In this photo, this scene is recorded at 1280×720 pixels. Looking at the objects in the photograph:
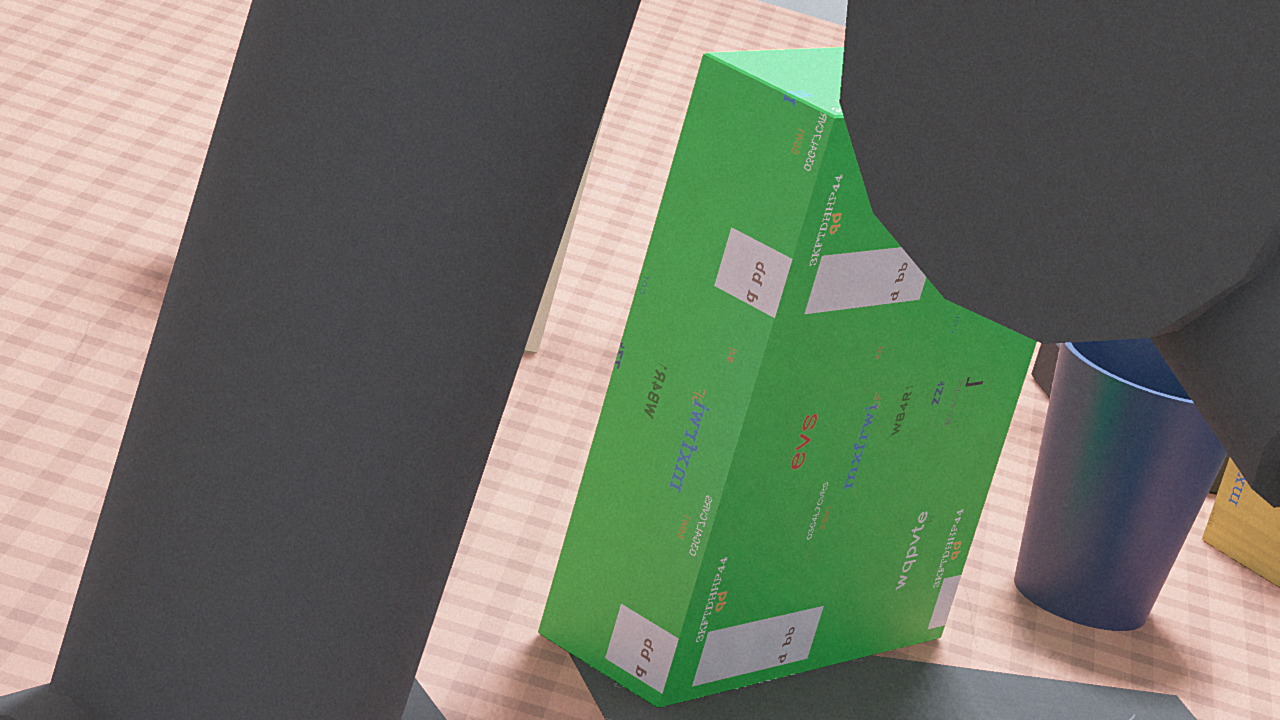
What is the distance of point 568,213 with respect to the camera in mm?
683

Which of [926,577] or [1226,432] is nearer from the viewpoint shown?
[1226,432]

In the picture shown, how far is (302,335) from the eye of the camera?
2.190ft

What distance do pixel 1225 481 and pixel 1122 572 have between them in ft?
0.469

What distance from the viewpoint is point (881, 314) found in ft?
4.211

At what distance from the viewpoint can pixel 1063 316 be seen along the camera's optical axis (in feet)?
2.021

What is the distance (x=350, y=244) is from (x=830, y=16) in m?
3.722

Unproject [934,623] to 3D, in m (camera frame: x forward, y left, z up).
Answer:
(1.400, -0.108, -0.097)

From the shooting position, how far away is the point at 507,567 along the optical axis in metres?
1.362

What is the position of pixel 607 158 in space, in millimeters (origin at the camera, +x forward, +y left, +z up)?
(1881, 16, 99)

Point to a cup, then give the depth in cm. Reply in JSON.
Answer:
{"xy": [1113, 484], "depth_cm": 143.7}

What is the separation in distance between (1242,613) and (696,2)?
0.804 meters

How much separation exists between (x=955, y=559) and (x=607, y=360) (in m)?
0.255

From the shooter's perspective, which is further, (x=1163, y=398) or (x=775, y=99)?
(x=1163, y=398)

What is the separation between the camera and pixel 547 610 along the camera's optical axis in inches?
51.56

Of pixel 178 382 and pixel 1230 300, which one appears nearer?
pixel 1230 300

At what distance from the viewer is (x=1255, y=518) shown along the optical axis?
1568 millimetres

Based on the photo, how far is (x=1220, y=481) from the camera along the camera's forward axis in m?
1.646
